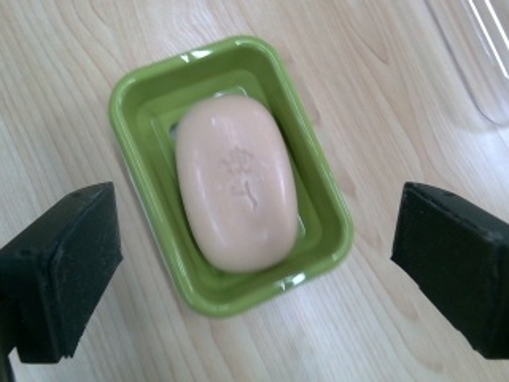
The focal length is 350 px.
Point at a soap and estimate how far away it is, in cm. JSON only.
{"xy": [237, 182], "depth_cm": 16.7}
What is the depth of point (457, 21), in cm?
23.1
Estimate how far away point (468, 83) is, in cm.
22.7
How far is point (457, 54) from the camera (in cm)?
22.9
